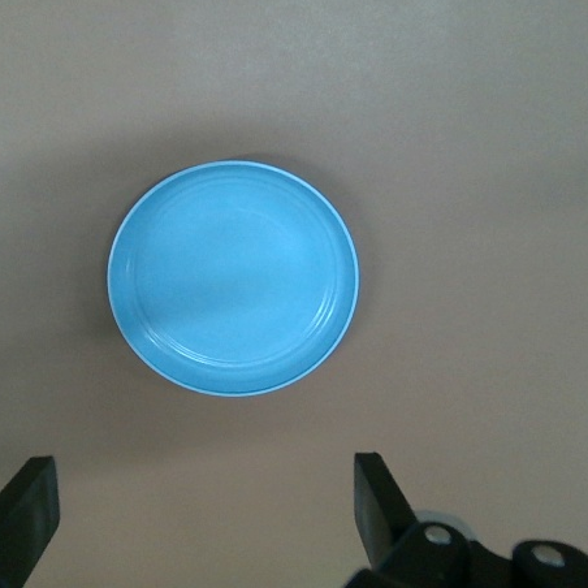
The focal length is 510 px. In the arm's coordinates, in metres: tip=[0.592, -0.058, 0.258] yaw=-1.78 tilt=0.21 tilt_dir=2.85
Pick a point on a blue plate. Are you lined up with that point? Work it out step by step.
Blue plate: at (233, 277)
Where the gripper would land: (229, 249)
Offset right in the image ≈ 0.002 m
Offset up in the image ≈ -0.024 m
Image right, in the arm's axes = (cos(yaw), sin(yaw)) = (cos(-1.78), sin(-1.78)) = (-0.208, -0.978)
Image up, in the arm's axes = (-sin(yaw), cos(yaw)) = (0.978, -0.208)
Move = offset right * image right + offset up * image up = 0.002 * (-0.208, -0.978) + (-0.024) * (0.978, -0.208) = (-0.024, 0.003) m
New position = tip + move = (0.592, -0.058) + (-0.024, 0.003) = (0.568, -0.055) m
Length of the move = sqrt((-0.024)^2 + 0.003^2) = 0.024 m
Lined up (within 0.02 m)? 0.024 >= 0.02, so no
